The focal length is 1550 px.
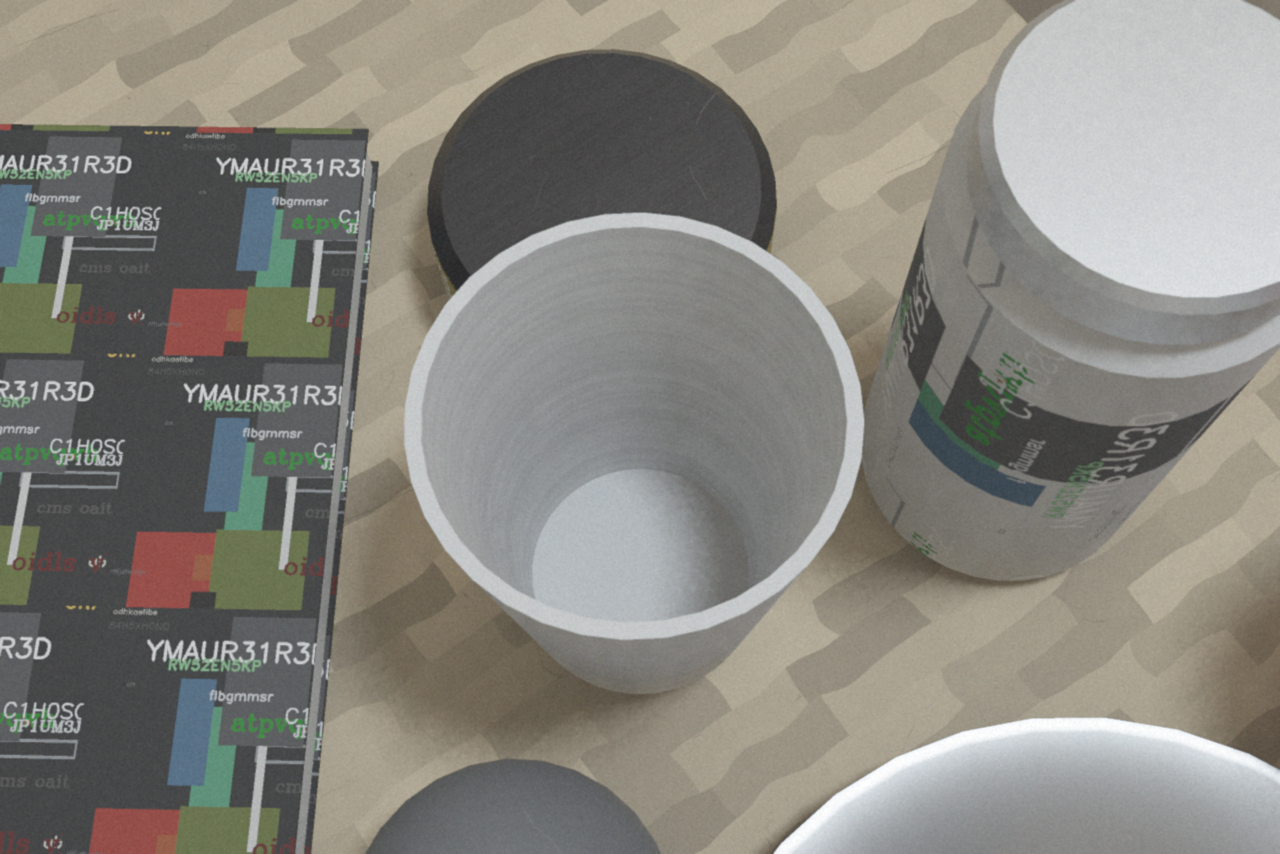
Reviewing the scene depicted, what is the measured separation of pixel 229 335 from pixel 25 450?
5.5 centimetres

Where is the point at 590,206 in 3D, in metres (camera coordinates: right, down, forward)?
(-0.012, -0.053, 0.370)

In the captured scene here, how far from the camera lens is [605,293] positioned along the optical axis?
12.20 inches

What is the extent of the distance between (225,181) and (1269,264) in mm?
259

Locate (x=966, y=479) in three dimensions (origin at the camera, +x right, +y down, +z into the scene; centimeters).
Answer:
(6.7, 1.1, 31.8)

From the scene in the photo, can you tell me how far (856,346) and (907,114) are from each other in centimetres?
7.1

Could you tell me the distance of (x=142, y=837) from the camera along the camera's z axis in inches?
13.19

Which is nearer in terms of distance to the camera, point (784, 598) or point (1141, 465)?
point (1141, 465)

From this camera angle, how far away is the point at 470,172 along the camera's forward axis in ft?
1.227

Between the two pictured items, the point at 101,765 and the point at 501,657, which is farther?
the point at 501,657

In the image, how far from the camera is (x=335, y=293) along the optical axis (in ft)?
1.256

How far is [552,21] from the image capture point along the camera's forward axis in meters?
0.432

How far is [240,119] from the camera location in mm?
422

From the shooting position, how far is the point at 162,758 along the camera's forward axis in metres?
0.341

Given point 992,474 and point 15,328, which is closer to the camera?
point 992,474

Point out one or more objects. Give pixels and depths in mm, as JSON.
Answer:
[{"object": "jar", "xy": [1082, 283], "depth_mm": 240}]

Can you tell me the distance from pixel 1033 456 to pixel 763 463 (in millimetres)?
65

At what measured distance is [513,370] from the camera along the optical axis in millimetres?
316
